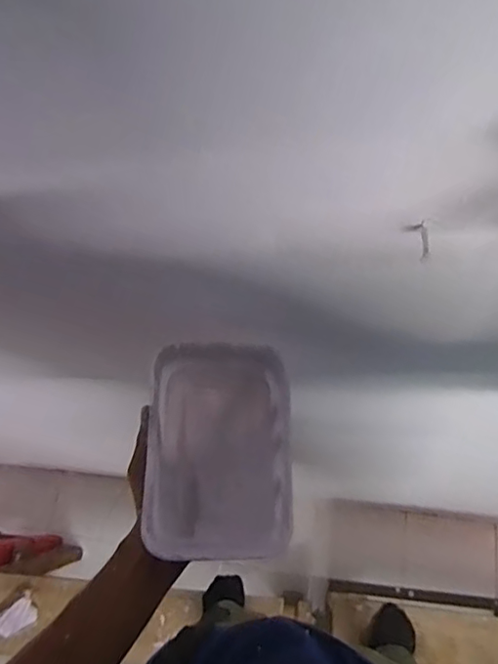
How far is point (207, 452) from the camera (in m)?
0.460
